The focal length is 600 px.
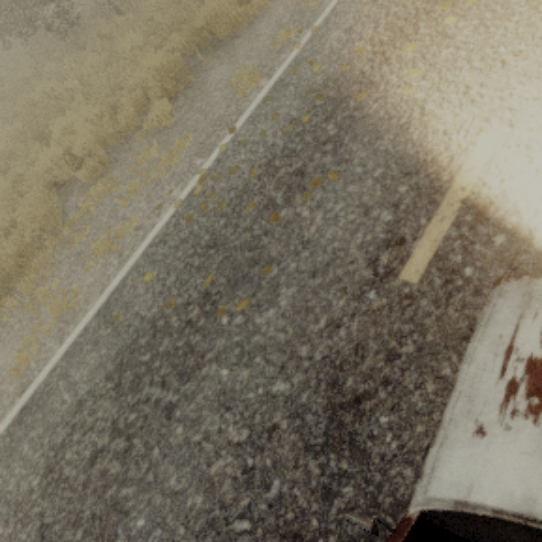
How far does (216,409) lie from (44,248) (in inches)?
200

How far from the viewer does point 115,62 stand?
1168 cm

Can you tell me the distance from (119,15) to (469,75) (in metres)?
10.9

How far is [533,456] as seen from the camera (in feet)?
8.13

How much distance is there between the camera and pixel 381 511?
373 centimetres

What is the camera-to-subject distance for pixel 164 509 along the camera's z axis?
15.3 feet

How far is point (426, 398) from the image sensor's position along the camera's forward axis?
12.9ft

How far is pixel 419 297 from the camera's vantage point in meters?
4.36

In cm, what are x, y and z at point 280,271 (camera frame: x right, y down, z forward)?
(8, -3, 537)

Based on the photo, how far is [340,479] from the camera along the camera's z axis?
3976 millimetres

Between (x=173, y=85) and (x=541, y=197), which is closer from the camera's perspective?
(x=541, y=197)

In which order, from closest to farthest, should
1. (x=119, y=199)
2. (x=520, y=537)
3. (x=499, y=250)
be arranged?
(x=520, y=537), (x=499, y=250), (x=119, y=199)

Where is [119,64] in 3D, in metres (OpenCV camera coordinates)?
(-3.07, -4.20, 11.72)

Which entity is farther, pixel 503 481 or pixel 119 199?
pixel 119 199

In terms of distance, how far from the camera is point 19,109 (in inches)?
486

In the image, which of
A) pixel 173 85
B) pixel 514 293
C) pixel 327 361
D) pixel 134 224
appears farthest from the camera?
pixel 173 85

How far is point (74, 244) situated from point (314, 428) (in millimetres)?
5360

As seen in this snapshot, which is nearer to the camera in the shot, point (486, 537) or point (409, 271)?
point (486, 537)

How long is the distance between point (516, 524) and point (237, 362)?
2.91 meters

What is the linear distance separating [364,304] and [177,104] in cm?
602

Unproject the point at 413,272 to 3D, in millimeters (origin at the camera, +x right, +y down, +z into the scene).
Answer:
(1065, -10, 4502)

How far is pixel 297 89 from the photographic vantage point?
23.4ft

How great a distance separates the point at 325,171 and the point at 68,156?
5874 millimetres
